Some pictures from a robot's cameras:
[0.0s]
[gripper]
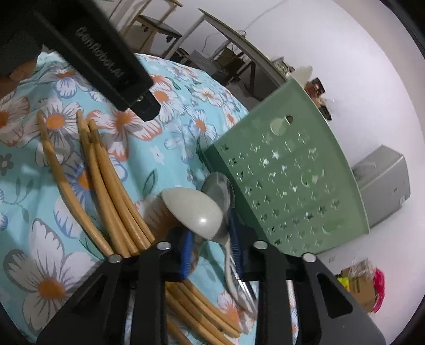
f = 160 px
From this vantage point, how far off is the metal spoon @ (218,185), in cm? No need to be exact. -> Close to 15 centimetres.
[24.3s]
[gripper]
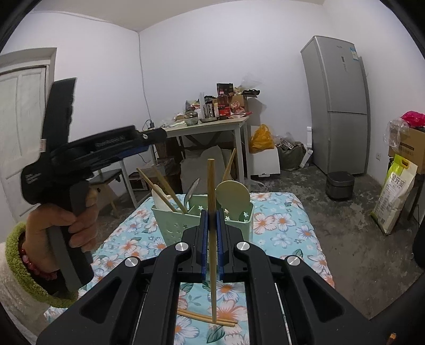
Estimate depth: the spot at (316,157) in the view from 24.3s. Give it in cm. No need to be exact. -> 184 centimetres.
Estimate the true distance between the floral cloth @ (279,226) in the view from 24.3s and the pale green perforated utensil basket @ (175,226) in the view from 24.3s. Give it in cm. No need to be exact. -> I'd say 25 centimetres.
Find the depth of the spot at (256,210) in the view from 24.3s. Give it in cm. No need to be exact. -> Somewhere near 43 centimetres.
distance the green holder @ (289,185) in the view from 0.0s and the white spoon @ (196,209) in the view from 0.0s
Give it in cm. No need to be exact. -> It comes to 10 centimetres.
